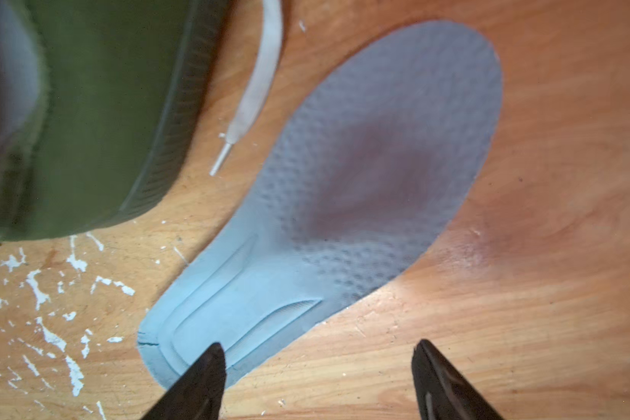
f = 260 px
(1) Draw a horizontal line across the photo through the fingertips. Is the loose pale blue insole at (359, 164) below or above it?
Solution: above
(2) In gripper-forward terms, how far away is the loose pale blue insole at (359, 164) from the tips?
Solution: approx. 5.4 centimeters
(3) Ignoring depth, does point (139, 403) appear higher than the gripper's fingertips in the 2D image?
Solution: no
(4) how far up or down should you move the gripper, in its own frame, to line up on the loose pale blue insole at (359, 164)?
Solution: up: 5.1 centimeters
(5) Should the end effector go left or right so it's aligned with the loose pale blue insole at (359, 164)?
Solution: right
